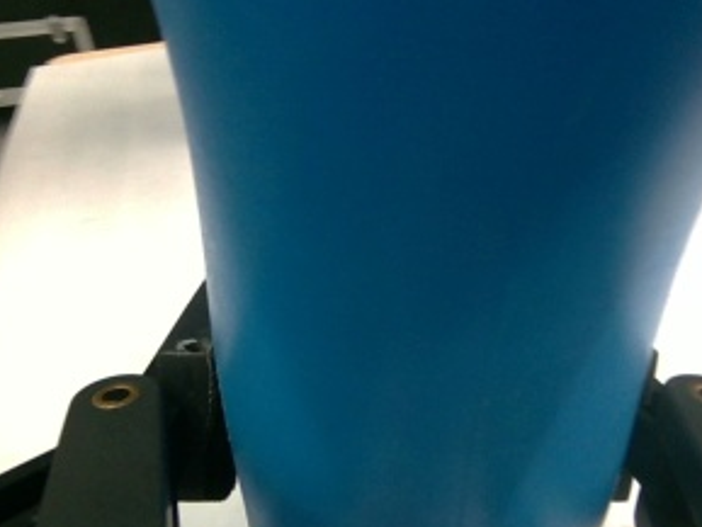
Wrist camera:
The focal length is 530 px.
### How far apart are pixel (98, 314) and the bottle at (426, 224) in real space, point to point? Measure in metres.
About 0.231 metres apart.

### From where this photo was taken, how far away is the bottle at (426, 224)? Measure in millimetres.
It's 45 millimetres away.

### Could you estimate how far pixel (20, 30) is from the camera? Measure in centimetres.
Looks like 169.6 centimetres.

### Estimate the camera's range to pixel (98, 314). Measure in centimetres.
I'd say 23.9 centimetres.

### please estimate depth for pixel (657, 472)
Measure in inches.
2.9 inches, roughly.

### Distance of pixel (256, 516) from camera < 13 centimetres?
yes

